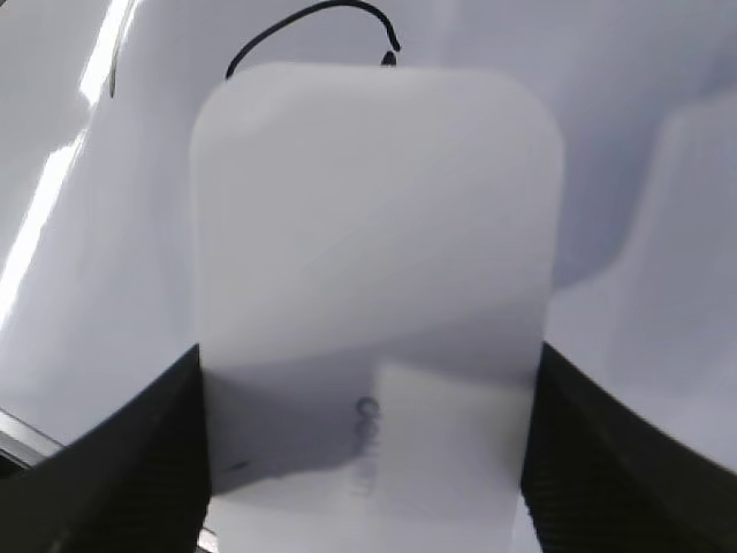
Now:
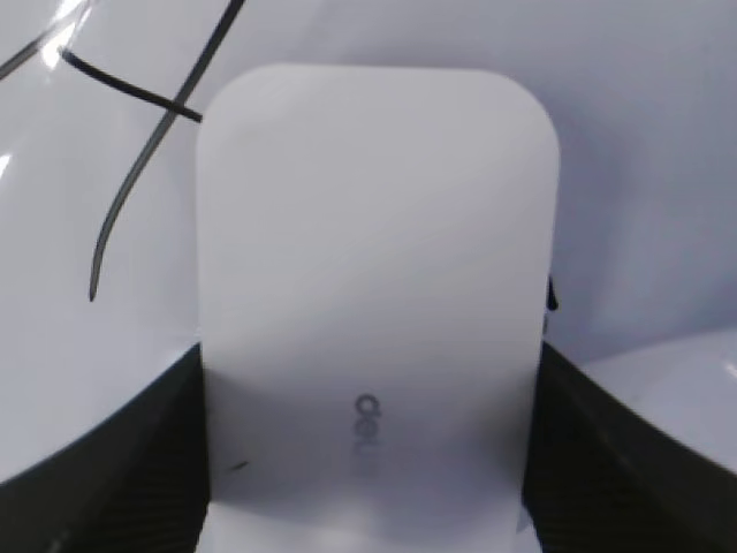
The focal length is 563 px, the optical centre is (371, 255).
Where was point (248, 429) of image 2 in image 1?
moved
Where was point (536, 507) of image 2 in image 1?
on the gripper
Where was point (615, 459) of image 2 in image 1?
on the gripper
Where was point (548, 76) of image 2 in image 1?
out of view
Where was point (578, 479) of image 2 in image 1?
on the gripper
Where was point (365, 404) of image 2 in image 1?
moved
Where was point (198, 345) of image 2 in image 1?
on the gripper
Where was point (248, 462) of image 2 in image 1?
moved
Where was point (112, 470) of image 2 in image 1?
on the gripper
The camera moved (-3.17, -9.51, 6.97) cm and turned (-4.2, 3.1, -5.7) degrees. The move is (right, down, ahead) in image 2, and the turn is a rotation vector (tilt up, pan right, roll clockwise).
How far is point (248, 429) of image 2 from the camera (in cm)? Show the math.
Same point in image 1: it moved, so can't triangulate
Depth: about 10.8 cm
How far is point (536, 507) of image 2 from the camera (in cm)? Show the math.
Same point in image 1: it moves with the camera, so can't triangulate
Depth: about 10.4 cm
